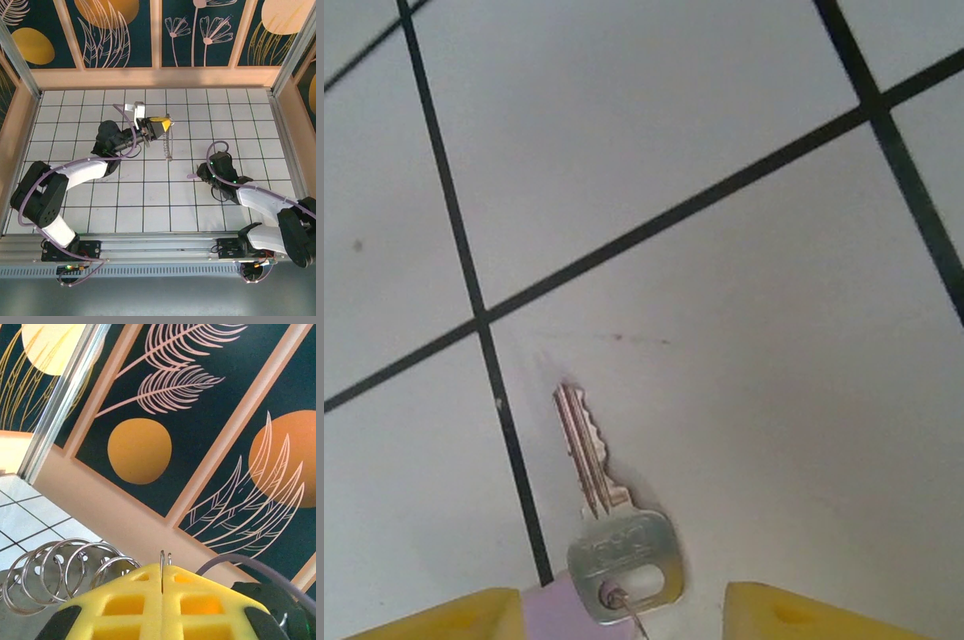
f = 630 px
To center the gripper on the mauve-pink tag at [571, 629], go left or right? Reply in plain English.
With respect to the fingers, the mauve-pink tag at [571, 629] is located on the left.

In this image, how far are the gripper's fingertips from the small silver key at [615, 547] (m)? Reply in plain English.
The separation between the fingertips and the small silver key at [615, 547] measures 0.038 meters.

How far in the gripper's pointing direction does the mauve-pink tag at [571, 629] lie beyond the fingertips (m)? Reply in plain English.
Counting only the direction the gripper points, the mauve-pink tag at [571, 629] is ahead of the jaw tips by 0.028 meters.

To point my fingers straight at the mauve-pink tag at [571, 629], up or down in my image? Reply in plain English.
To face the mauve-pink tag at [571, 629] head-on, the arm should shift in its camera frame down.

